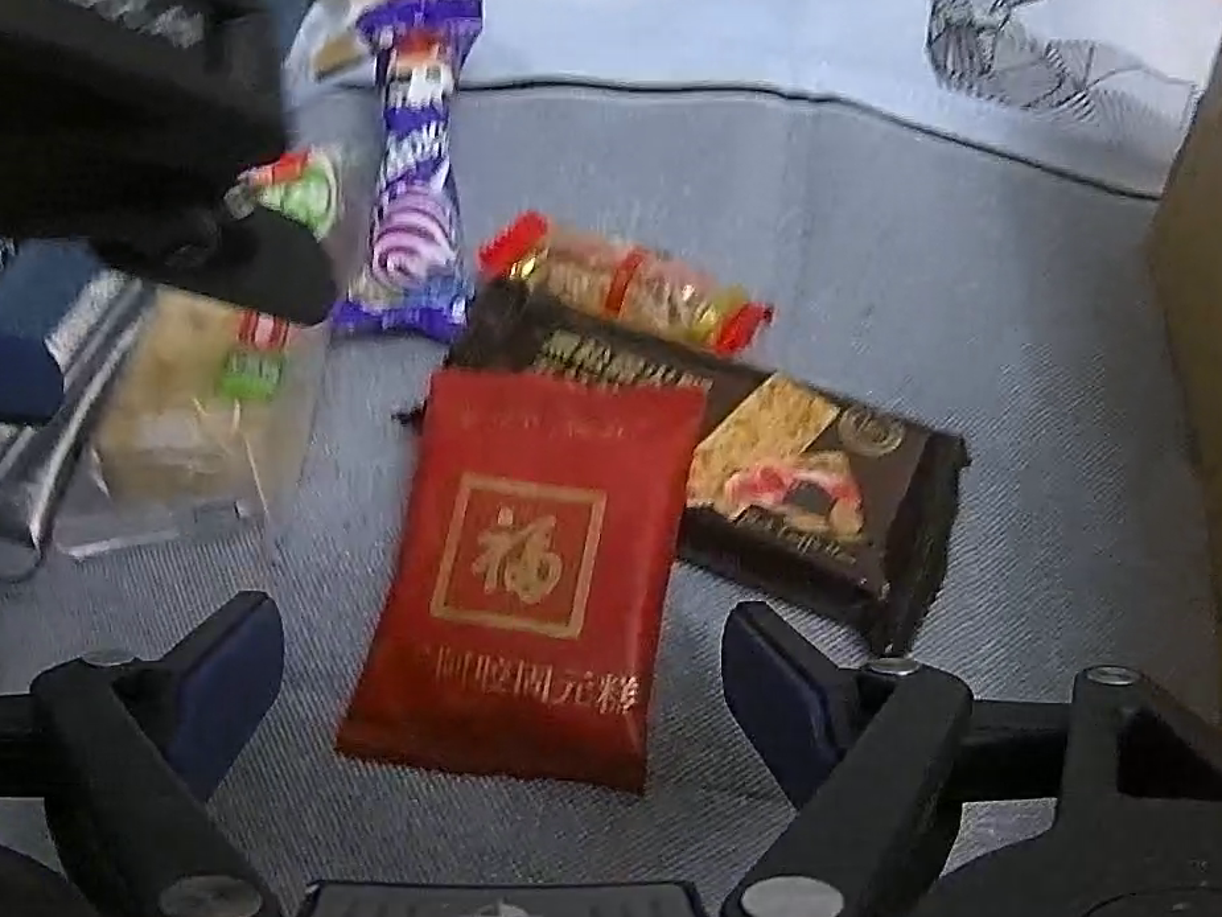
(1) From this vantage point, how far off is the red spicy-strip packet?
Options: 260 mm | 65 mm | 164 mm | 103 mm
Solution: 164 mm
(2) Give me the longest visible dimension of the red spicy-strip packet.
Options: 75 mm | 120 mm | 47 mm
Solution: 75 mm
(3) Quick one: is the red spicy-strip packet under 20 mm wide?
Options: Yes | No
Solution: No
